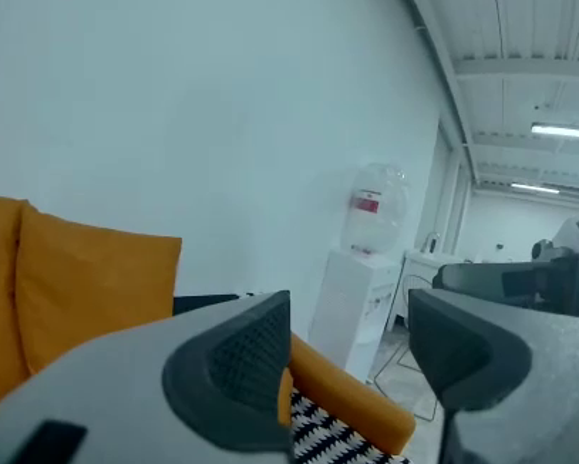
Looking at this photo, what's the depth of the surface at (x=330, y=217) (inches)? 40.7 inches.
What's the z-distance of the surface at (x=189, y=39) from the camera (inches)? 18.4 inches.
Which has more distance from the camera: the surface at (x=475, y=205) or the surface at (x=162, y=288)? The surface at (x=475, y=205).
Check which of the surface at (x=505, y=228) and the surface at (x=410, y=366) is farther from the camera. The surface at (x=505, y=228).
what is distance of the surface at (x=492, y=13) to the camera
(Unit: inches) 24.0 inches.
